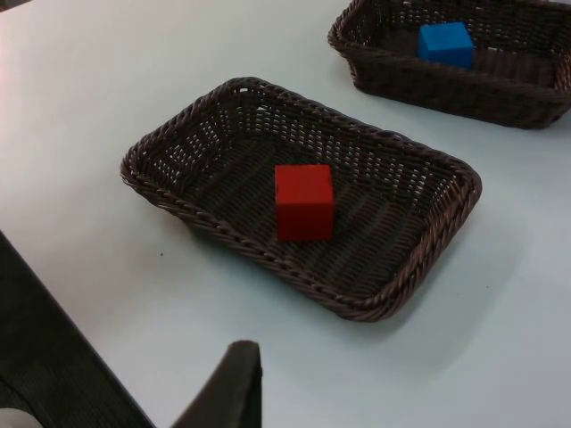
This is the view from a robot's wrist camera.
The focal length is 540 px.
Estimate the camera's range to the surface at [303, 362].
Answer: Looks like 0.429 m.
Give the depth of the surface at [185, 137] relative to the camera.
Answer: It's 0.552 m away.
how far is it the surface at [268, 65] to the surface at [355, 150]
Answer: ~0.245 m
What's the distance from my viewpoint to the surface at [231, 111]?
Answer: 0.588 m, roughly.
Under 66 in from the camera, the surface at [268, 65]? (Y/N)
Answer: Y
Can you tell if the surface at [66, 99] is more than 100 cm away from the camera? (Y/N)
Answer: N
